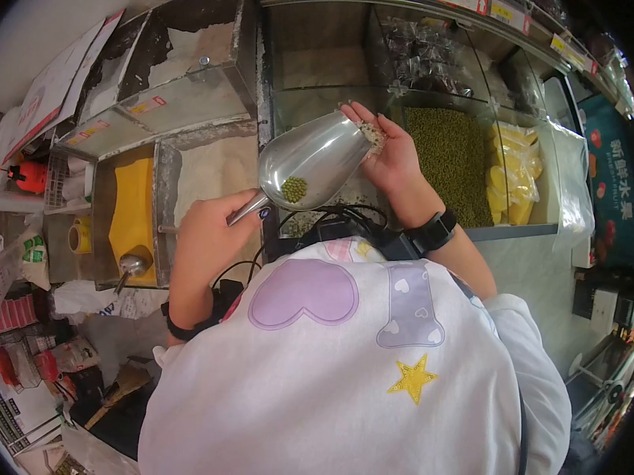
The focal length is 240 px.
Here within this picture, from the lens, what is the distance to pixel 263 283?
0.190 m

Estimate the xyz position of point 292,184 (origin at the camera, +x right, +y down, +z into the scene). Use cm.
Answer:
(-3.1, -6.7, 30.2)

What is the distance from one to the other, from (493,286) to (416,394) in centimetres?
22.2

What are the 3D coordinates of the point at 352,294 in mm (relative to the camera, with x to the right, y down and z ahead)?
(26, 42, 175)

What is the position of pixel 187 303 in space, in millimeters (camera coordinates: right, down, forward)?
(-136, 71, 226)

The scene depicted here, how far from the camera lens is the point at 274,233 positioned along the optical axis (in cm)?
47.4

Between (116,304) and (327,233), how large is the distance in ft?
4.818

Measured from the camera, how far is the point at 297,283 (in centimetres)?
18.3

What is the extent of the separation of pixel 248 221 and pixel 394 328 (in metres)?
0.175

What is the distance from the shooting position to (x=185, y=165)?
622 mm

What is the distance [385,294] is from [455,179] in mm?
542

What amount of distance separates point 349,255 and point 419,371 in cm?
13.3

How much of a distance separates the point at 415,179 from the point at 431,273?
14.1cm

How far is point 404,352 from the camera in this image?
139 mm

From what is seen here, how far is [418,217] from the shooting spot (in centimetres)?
27.9

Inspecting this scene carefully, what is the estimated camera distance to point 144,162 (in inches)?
24.42

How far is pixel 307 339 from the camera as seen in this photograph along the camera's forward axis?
0.514 feet

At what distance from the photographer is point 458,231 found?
275 millimetres
